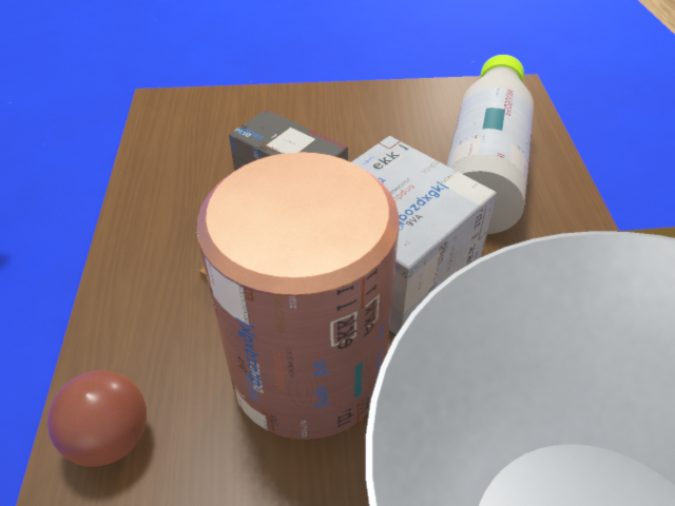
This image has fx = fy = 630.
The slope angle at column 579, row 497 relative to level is 0 deg.
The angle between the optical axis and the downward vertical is 43 deg.
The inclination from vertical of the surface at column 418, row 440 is 25 deg.
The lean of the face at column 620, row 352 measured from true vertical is 26 deg.
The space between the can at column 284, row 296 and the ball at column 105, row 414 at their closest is 3.8cm.
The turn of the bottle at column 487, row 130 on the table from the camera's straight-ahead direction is 15 deg.
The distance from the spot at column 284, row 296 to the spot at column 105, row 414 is 10.3cm.
